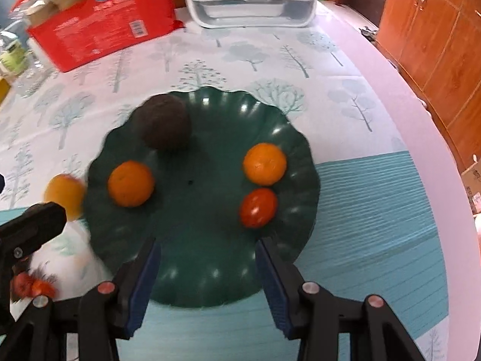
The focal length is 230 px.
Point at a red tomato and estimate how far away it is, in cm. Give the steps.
Location: (258, 208)
Edge pixels: (258, 188), (258, 227)
Size in the image = 227 - 188 = 39 px
Actual size: about 3.4 cm
Depth = focal length * actual size / size in the image = 230 * 3.4 / 39 = 20.1 cm
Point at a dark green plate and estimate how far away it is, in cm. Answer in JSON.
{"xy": [207, 264], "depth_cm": 19.8}
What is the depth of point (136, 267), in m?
0.091
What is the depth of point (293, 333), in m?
0.062
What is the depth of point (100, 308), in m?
0.064
